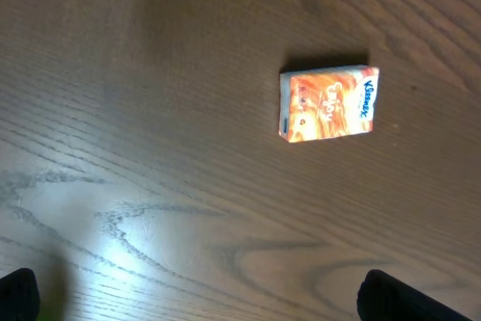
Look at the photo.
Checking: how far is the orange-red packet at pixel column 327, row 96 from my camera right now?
~25.7cm.
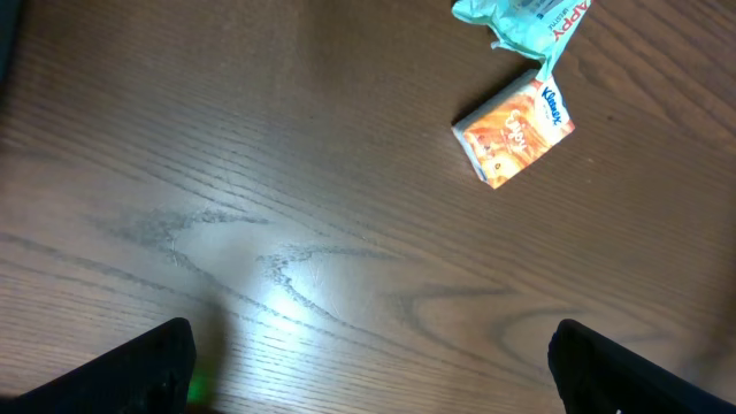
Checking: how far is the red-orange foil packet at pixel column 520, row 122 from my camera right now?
~25.7cm.
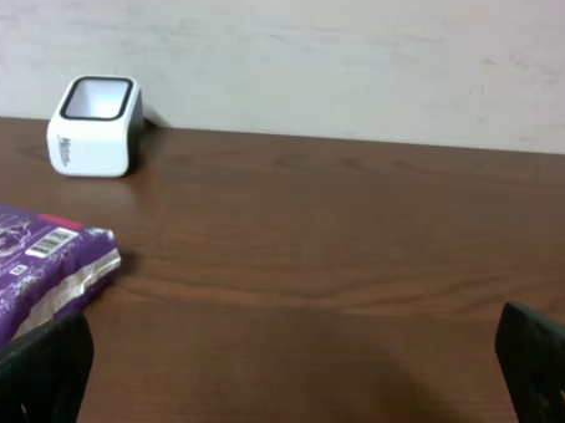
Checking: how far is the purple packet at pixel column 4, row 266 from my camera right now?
~25.4cm.
